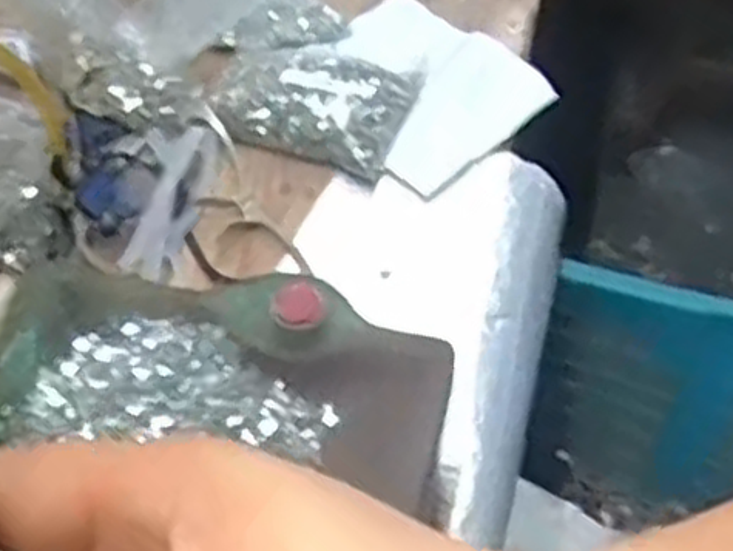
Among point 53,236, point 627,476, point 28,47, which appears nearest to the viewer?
point 53,236

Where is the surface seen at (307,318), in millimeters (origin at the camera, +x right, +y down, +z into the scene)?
(-24, 18, 441)

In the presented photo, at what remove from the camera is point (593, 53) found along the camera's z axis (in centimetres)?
158.4

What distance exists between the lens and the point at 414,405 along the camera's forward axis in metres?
0.431

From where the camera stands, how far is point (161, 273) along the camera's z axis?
55.0cm

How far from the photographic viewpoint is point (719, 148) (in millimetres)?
1611

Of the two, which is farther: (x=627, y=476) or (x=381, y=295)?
(x=627, y=476)

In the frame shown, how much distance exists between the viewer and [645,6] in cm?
167.2

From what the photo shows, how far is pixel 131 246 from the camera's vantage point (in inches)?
21.65

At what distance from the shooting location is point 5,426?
0.419m

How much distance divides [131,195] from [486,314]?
0.202m

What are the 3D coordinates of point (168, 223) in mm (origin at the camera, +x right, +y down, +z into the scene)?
(-107, -28, 570)

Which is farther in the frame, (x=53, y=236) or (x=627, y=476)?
(x=627, y=476)

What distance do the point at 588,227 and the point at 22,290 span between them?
1.385 metres

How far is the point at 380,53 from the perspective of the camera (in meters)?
0.662

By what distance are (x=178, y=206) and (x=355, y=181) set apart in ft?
0.325

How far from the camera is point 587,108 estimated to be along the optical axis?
1643 millimetres

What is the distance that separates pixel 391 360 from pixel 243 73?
0.253 metres

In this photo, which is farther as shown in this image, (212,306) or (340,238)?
(340,238)

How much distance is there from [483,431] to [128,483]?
1.033 feet

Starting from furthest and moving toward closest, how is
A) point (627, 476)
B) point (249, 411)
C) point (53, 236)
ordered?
point (627, 476) > point (53, 236) > point (249, 411)

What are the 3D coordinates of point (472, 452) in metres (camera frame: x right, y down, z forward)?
(0.048, 0.080, 0.493)

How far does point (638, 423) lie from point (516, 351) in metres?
0.721
